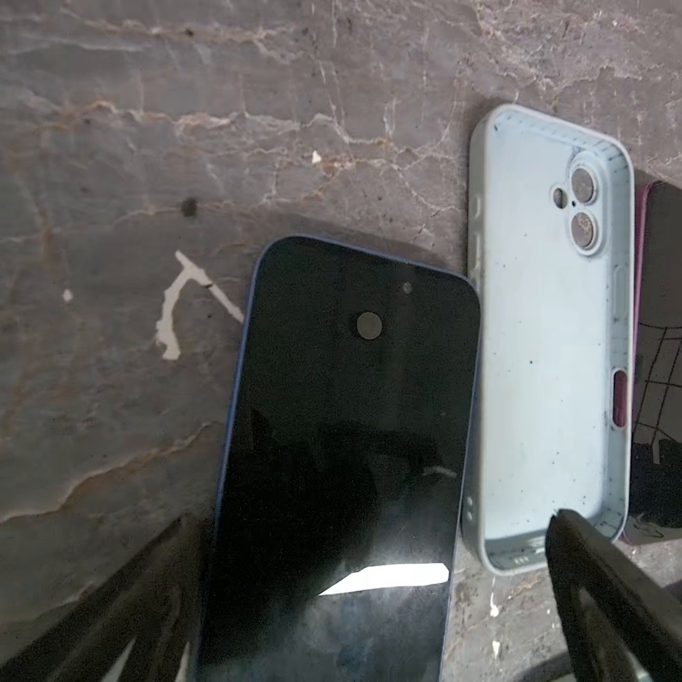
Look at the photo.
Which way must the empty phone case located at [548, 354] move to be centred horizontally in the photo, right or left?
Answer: left
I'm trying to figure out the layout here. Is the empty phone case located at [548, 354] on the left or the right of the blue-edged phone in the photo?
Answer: right
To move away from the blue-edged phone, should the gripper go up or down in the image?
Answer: down
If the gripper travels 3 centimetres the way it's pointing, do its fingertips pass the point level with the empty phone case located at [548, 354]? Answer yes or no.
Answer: No.
